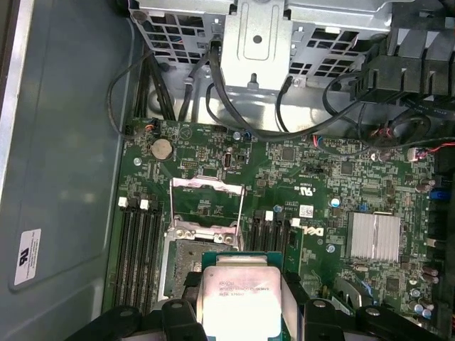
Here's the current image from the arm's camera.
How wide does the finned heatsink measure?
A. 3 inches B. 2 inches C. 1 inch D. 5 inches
B

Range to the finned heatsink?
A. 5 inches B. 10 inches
B

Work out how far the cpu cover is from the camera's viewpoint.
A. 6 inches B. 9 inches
B

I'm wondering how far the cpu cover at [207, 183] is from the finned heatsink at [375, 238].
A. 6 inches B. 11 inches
A

